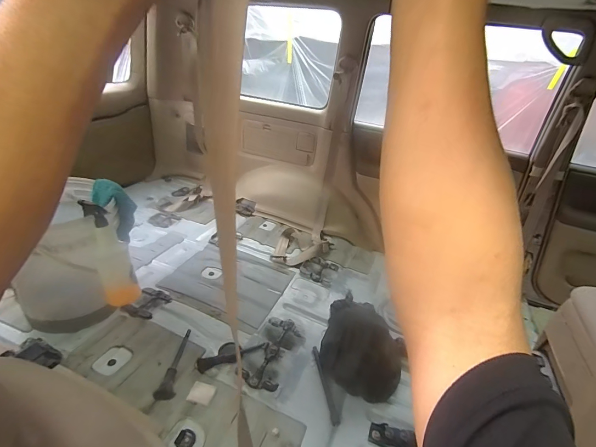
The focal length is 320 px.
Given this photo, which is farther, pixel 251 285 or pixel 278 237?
pixel 278 237

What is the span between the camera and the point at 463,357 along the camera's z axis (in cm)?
18.4

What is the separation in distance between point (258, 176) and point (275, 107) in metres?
0.366

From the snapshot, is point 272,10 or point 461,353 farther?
point 272,10

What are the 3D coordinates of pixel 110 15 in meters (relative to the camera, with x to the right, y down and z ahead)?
(-0.096, -0.106, 0.163)

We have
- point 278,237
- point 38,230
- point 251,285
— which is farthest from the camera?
point 278,237

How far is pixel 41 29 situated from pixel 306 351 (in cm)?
97.7

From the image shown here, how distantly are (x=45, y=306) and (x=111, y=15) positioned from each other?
1.072 meters

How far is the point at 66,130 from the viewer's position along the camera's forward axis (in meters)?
0.176

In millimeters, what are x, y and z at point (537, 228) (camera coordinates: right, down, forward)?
(1020, 23, 1351)

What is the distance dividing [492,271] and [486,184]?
0.174ft

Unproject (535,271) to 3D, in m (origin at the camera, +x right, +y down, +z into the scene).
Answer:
(1.100, 0.220, 1.469)

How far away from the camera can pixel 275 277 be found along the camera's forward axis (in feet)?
4.154

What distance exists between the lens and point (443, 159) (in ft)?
0.661

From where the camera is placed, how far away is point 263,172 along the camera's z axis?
1706mm

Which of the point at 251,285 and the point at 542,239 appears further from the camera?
the point at 542,239

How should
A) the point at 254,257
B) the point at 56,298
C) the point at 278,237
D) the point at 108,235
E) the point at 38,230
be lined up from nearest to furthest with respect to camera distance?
the point at 38,230, the point at 108,235, the point at 56,298, the point at 254,257, the point at 278,237

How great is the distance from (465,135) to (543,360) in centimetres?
107.8

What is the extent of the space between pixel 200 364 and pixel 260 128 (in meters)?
1.193

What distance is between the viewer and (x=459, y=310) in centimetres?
19.5

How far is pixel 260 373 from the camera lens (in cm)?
90.2

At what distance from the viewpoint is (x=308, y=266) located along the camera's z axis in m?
1.345

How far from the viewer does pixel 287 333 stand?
3.405 ft
